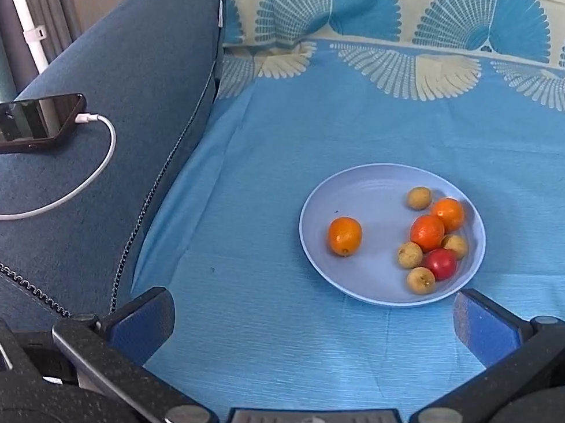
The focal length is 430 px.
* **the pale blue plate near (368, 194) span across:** 0.197 m
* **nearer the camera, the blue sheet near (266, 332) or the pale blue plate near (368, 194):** the blue sheet
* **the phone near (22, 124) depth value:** 0.336 m
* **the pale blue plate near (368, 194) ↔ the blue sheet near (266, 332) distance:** 0.203 m
